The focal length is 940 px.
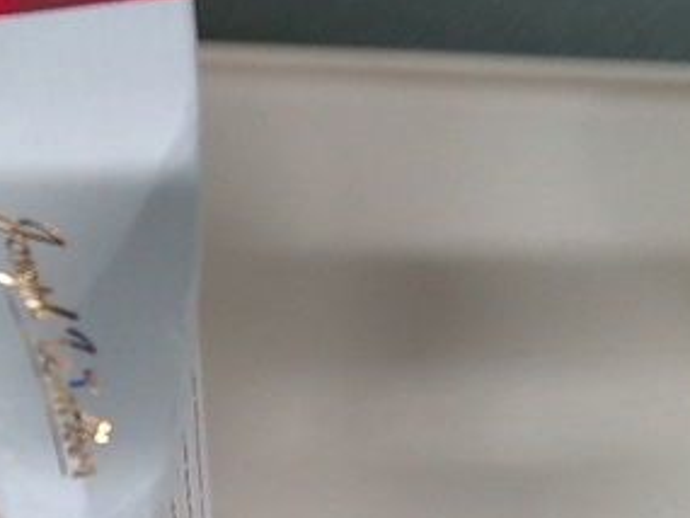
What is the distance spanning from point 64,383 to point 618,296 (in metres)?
0.23

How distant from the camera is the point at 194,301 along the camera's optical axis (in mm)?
103

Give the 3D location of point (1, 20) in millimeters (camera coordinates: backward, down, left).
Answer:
(-90, -24, 34)

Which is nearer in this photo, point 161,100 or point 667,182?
point 161,100

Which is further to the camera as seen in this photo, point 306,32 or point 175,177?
point 306,32

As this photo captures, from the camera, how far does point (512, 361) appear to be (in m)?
0.29

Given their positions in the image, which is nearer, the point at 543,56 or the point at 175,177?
the point at 175,177

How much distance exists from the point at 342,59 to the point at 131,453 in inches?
7.21

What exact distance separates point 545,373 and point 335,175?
8.7 cm

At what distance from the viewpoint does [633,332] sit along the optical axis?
0.30m

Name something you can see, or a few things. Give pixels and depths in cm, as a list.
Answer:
- box [37, 250]: 9.4 cm
- cream-beige tray [490, 311]: 28.4 cm

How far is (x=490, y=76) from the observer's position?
282 mm

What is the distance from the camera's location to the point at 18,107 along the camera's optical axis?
91 millimetres

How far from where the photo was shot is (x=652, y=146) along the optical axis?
297 mm

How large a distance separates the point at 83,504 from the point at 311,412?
17.0 cm

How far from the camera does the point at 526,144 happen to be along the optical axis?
285 mm

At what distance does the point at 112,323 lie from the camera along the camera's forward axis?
9.8 centimetres

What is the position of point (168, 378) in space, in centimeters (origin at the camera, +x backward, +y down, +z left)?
(-10.2, 1.3, 2.0)
